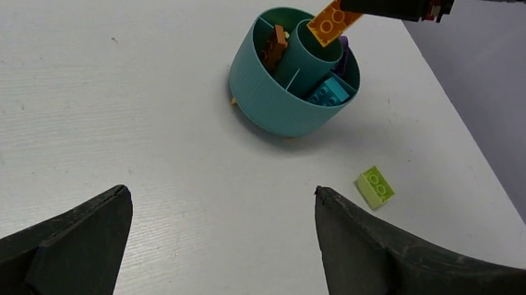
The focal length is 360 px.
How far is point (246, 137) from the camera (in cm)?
46.0
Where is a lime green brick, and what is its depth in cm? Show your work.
Pixel: (374, 187)
Endpoints: (364, 173), (384, 202)
Size in the image = √((384 - 364)² + (202 - 173)²) = 35 px
Real size ≈ 4.6 cm
Depth = focal length · real size / size in the image = 360 · 4.6 / 35 = 47.3 cm
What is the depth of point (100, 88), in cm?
41.2
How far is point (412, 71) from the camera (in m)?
0.675
